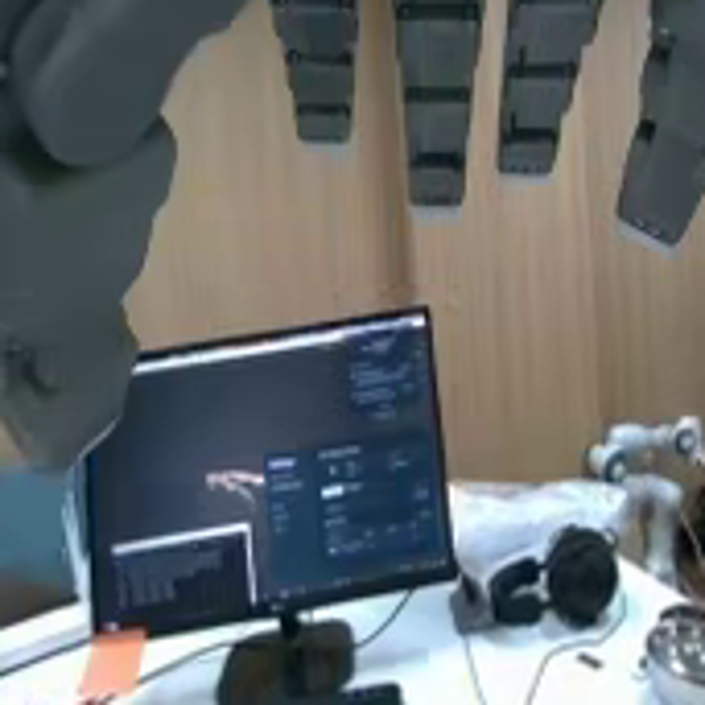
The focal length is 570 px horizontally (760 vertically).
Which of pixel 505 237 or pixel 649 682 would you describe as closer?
pixel 649 682

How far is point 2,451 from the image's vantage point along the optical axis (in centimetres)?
257.3

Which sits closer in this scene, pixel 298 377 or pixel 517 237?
pixel 298 377

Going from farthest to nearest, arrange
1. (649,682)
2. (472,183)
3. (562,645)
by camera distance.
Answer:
(472,183)
(562,645)
(649,682)

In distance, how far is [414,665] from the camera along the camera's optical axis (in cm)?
84.4

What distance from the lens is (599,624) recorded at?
2.815 ft

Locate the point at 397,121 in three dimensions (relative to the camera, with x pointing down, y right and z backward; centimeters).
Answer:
(-83.7, 22.0, -270.2)

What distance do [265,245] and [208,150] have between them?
40.7cm

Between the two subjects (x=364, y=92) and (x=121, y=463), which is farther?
(x=364, y=92)

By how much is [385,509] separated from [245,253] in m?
1.935

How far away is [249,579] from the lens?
2.861ft

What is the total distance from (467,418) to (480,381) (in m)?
0.140

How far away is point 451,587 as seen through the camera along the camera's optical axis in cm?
104.0

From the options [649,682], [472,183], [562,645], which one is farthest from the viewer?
[472,183]

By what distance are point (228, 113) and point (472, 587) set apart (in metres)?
2.140

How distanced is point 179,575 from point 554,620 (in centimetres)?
59.2

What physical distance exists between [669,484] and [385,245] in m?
1.567

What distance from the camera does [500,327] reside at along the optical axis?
2.545 metres

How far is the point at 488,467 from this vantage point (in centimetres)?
256.2

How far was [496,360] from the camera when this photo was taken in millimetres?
2550

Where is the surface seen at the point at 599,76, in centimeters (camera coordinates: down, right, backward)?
(-111.4, 131.9, -289.7)

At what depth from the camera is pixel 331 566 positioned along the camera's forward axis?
871 millimetres

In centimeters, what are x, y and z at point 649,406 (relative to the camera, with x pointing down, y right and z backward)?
(22.3, 163.1, -297.1)
